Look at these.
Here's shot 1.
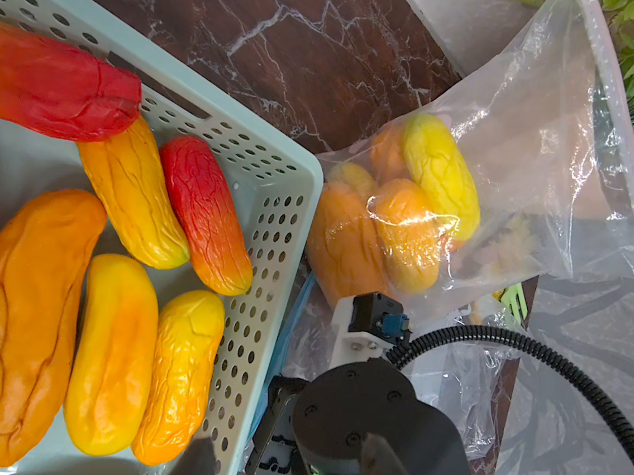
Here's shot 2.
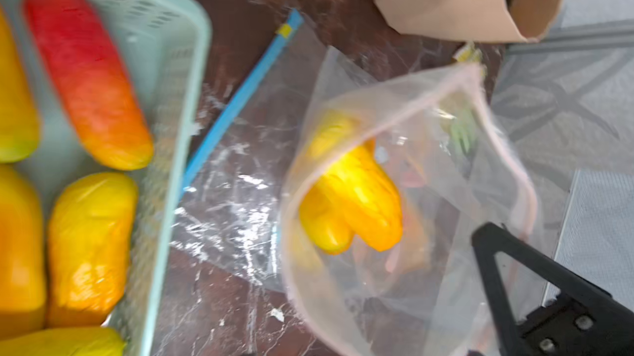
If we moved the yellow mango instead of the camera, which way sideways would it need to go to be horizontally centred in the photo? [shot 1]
Left
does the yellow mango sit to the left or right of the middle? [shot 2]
Left
